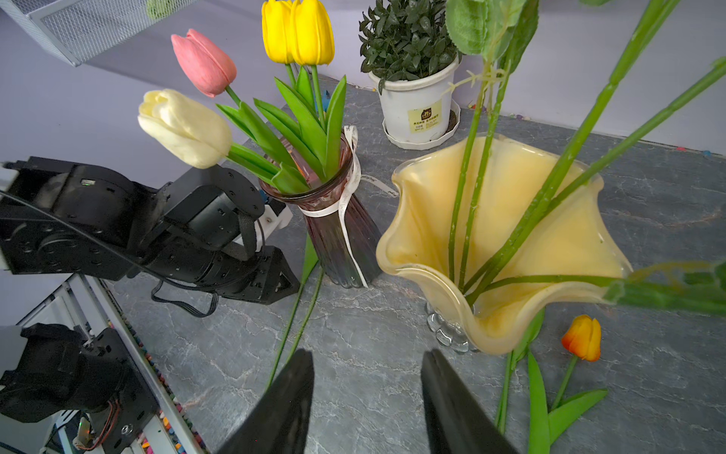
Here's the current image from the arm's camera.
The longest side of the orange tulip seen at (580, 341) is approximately 4.3 centimeters.
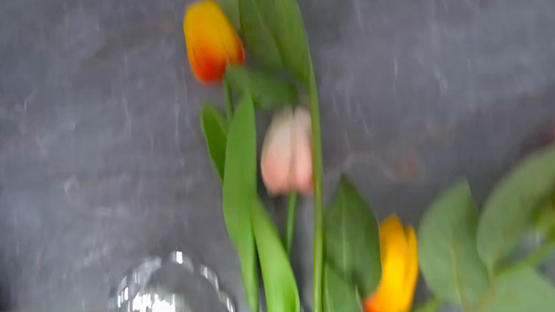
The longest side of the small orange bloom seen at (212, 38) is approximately 4.3 centimeters.
